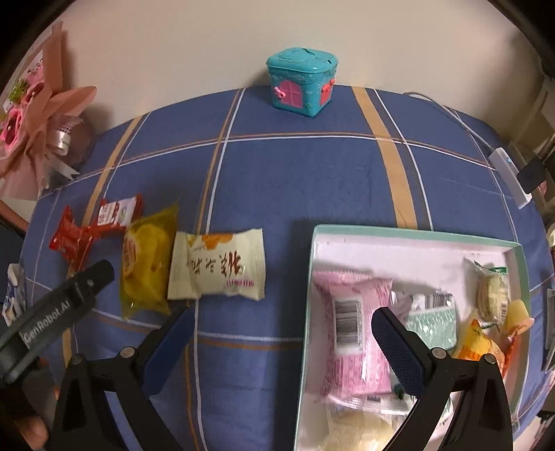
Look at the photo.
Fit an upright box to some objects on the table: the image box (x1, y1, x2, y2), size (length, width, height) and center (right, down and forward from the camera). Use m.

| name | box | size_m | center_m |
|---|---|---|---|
| yellow snack packet | [168, 229, 265, 300] | [0.088, 0.063, 0.019] | [-0.055, 0.034, 0.181] |

